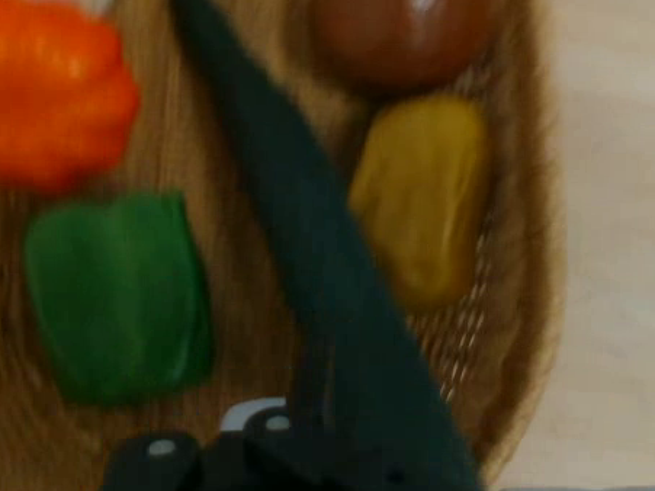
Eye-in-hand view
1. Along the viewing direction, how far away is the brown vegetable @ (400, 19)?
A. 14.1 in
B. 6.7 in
A
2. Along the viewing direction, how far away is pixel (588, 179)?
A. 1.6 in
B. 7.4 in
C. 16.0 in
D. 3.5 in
C
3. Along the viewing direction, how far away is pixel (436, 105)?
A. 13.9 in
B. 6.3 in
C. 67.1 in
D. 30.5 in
A
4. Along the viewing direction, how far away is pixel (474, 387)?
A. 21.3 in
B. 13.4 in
B
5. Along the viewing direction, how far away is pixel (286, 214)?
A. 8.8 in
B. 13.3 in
B
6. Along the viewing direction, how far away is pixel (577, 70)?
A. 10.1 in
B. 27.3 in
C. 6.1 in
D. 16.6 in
D
